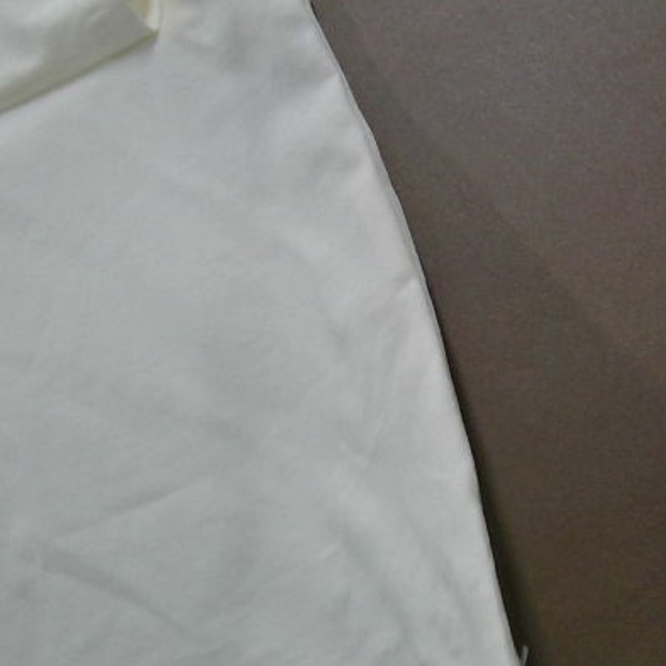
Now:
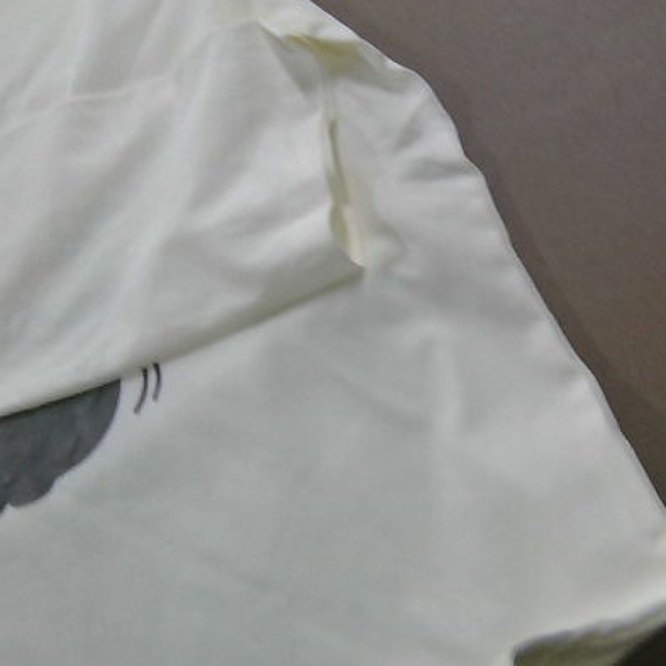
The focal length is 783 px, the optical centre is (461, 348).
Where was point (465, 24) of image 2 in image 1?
out of view
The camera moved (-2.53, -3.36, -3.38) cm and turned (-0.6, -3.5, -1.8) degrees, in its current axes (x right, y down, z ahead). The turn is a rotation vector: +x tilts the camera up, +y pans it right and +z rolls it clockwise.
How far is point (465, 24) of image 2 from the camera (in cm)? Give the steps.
In image 1: out of view, so can't triangulate
Depth ≈ 30.7 cm
